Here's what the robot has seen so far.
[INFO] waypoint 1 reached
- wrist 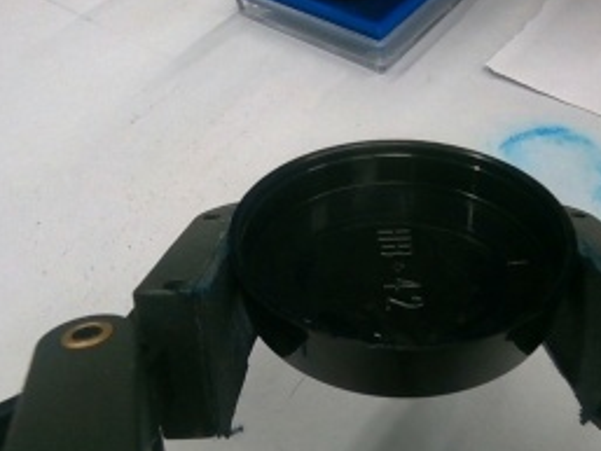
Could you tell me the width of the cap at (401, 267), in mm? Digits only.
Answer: 57
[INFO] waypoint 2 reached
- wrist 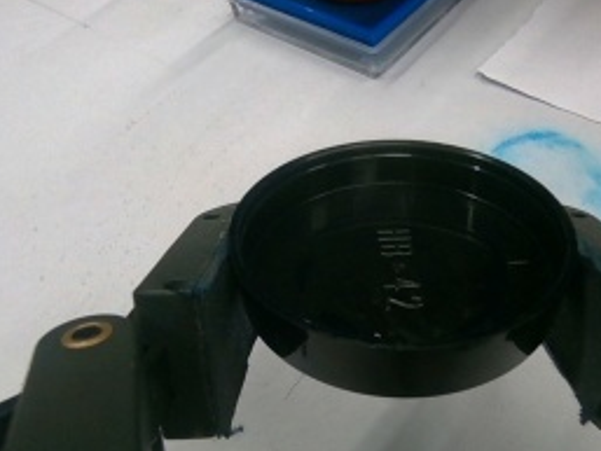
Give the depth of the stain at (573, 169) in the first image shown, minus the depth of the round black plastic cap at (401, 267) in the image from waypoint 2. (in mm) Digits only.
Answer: 64
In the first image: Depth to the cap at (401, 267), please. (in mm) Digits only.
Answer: 102
